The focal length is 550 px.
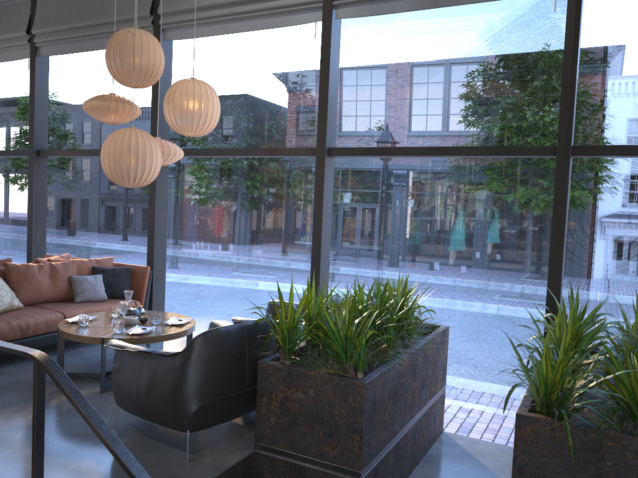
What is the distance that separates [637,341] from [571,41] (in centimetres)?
222

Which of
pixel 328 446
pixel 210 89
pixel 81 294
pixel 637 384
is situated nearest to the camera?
pixel 637 384

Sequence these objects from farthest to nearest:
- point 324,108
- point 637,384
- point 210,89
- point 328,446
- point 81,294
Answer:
point 81,294 > point 324,108 > point 210,89 > point 328,446 > point 637,384

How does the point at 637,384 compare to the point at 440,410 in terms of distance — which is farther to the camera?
the point at 440,410

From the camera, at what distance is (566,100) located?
13.6 feet

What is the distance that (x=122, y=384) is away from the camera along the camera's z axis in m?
3.38

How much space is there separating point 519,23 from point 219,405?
372 cm

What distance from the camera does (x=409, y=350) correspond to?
12.3 ft

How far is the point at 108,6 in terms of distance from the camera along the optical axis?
20.6 feet

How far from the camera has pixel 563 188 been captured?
4.18 m

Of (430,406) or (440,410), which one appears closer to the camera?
(430,406)

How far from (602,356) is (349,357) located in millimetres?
1391

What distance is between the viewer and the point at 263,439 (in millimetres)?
3314

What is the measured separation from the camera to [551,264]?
167 inches

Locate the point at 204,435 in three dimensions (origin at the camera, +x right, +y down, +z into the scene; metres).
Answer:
(-0.73, 1.25, 3.50)

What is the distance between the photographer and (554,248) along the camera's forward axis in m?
4.22

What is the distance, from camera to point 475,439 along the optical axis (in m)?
4.52

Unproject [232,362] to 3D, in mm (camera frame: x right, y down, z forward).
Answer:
(-520, 740, 3306)

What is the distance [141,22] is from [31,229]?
2994mm

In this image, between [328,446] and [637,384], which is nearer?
[637,384]

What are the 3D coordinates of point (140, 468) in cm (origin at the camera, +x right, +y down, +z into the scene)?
(-64, 82, 197)

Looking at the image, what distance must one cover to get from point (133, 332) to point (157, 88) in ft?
9.70

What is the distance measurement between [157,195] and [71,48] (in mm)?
2248
